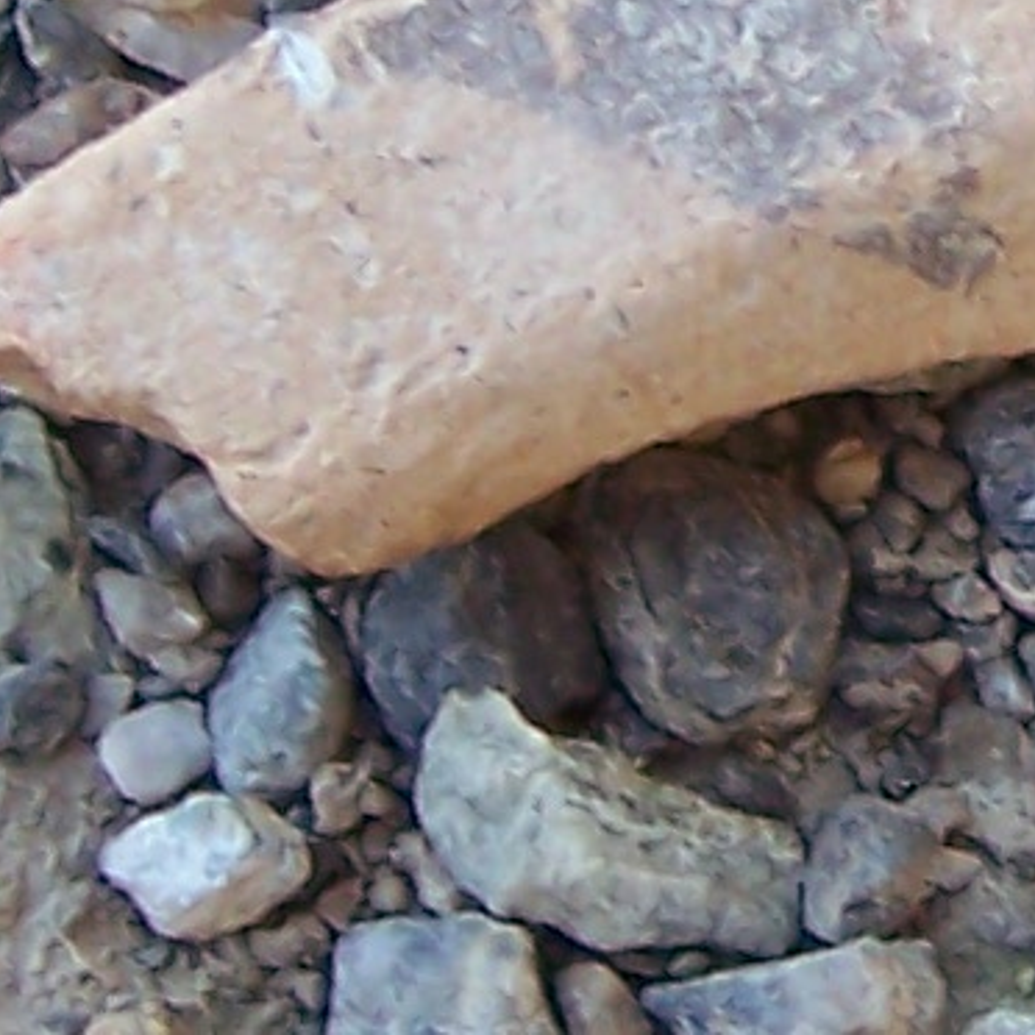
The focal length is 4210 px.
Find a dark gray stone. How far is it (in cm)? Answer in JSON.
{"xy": [599, 841], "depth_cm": 21.2}
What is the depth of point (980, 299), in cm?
21.2
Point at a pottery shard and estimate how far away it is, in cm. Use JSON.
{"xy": [755, 143], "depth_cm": 20.9}
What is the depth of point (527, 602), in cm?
22.0
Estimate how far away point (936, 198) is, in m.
0.209
